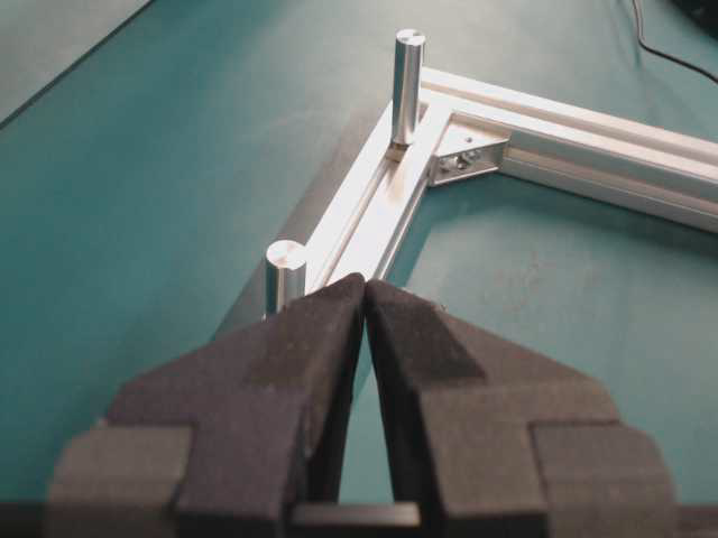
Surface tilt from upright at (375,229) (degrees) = 80
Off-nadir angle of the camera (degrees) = 44
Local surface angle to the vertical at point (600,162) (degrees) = 11
